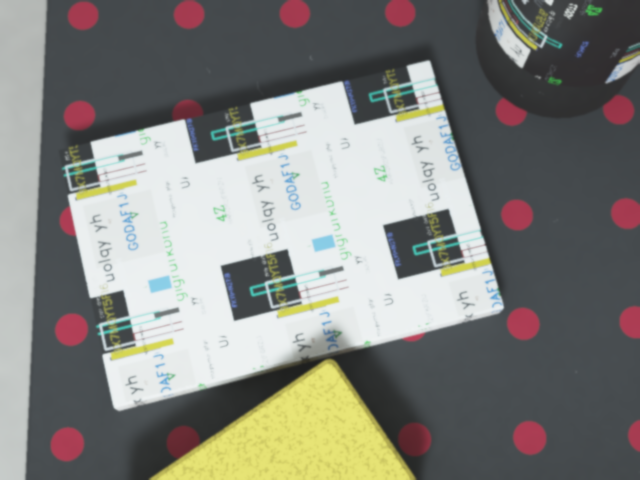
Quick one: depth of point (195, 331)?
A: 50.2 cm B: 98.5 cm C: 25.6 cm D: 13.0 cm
A: 50.2 cm
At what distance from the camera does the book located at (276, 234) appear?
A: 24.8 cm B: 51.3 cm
B: 51.3 cm
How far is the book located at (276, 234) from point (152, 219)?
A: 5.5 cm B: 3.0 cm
A: 5.5 cm
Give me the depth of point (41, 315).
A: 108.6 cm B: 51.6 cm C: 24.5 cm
B: 51.6 cm
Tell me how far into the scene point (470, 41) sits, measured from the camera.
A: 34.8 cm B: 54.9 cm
B: 54.9 cm
